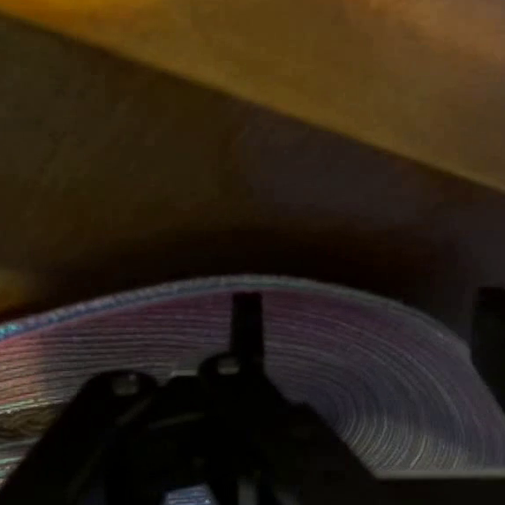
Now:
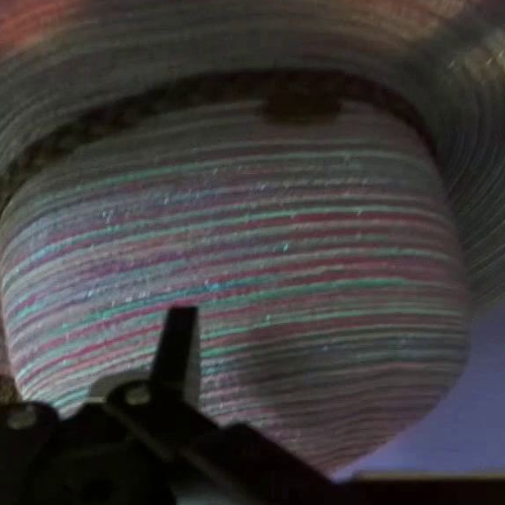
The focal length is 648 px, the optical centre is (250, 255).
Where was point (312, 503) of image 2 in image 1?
on the gripper
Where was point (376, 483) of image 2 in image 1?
on the gripper
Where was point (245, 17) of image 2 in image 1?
moved
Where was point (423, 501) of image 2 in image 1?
on the gripper
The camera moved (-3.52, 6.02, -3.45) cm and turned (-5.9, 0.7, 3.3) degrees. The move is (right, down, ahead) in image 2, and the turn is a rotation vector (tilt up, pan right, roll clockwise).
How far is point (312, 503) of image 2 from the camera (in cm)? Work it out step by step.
Match in image 1: it moves with the camera, so can't triangulate
Depth: about 8.1 cm
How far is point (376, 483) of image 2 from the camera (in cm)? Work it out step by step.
Match in image 1: it moves with the camera, so can't triangulate
Depth: about 9.3 cm
